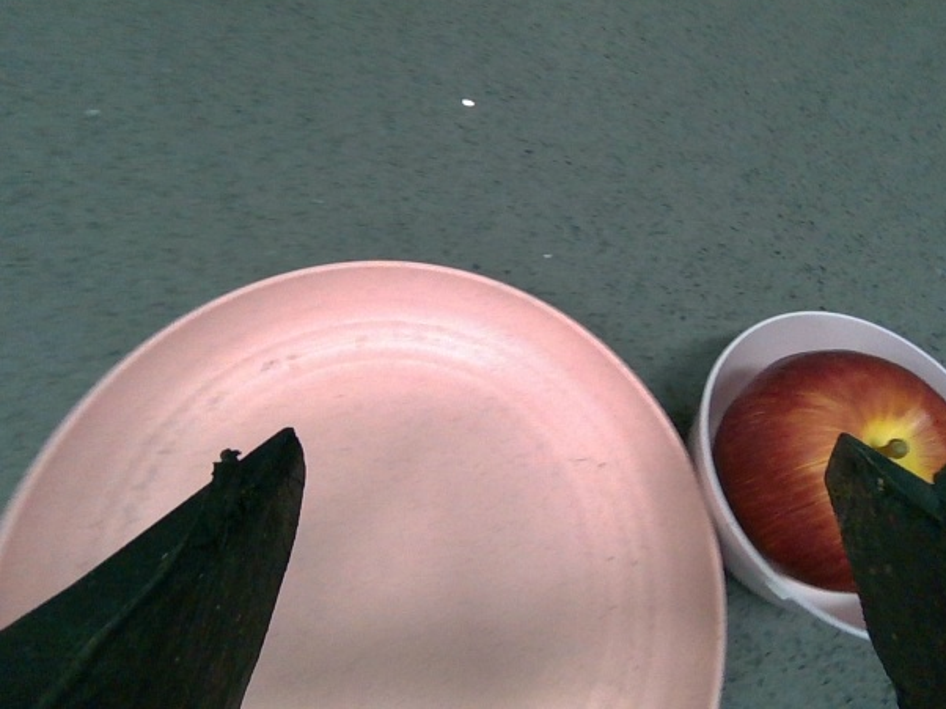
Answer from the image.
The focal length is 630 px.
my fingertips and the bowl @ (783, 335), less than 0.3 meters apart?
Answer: yes
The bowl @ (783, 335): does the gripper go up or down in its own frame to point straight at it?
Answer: down
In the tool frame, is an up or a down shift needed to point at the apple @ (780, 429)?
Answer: down
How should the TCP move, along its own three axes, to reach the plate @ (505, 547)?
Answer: left by 0.009 meters, down by 0.106 meters, forward by 0.075 meters
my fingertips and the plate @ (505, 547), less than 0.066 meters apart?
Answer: no
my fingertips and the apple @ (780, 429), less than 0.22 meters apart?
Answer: yes
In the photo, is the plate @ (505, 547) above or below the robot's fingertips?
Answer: below
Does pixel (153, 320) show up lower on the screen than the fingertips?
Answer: no
